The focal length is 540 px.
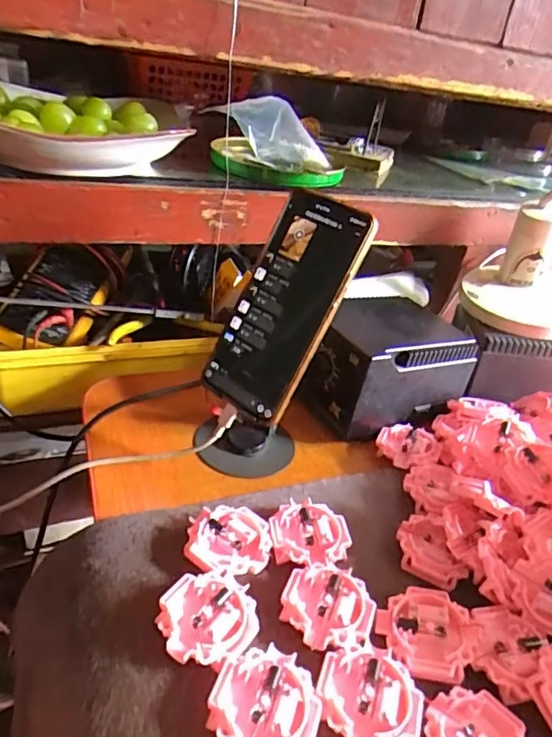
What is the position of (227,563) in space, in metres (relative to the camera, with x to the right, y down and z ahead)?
(-0.030, 0.119, 0.328)

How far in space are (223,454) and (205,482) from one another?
1.22 inches

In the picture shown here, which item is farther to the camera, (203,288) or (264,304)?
(203,288)

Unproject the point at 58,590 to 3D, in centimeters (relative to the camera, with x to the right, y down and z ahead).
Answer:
(-13.4, 13.7, 33.2)

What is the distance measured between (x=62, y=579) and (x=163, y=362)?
25.8 cm

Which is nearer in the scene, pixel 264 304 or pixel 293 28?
pixel 264 304

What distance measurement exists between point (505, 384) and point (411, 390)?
0.408ft

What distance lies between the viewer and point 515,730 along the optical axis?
270 millimetres

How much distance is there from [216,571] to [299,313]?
18.1 centimetres

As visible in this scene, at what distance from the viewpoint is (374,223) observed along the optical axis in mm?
366

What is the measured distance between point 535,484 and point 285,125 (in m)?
0.405

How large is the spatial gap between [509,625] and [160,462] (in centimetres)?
26.0

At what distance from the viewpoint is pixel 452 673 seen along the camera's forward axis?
0.288 metres

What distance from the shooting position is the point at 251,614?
302 millimetres

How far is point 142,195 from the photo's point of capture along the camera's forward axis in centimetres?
43.3

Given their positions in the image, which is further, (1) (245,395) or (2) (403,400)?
(2) (403,400)

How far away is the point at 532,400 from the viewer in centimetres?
50.5

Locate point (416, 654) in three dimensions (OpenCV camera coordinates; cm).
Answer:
(7.8, 15.8, 29.7)

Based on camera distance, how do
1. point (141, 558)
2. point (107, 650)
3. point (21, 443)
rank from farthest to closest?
point (21, 443), point (141, 558), point (107, 650)

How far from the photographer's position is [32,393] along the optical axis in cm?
51.9

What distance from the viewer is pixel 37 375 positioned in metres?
0.508

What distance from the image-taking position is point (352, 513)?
402mm

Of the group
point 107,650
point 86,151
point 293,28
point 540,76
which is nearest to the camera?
point 107,650
